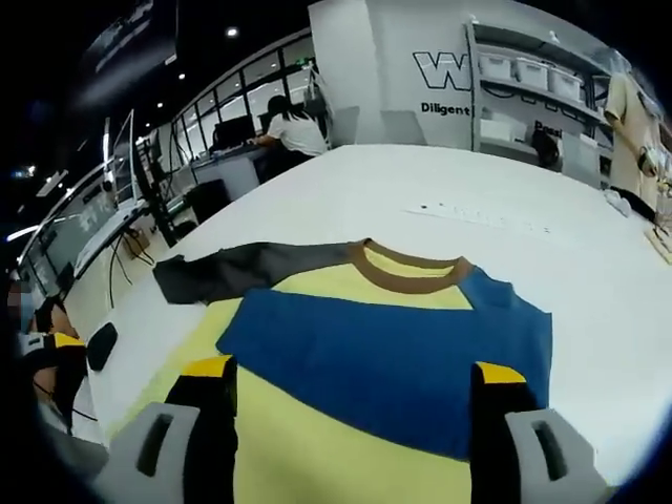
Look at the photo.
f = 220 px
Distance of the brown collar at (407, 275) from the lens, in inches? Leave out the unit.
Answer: 9.0
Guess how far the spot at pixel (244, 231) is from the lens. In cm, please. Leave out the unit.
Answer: 38.1
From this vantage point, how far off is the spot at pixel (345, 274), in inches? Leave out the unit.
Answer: 9.4
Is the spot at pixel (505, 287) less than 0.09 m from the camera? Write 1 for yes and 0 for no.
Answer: 0
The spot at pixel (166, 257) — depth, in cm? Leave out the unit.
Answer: 36.4
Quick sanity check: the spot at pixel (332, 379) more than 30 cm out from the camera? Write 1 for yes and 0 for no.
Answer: 0
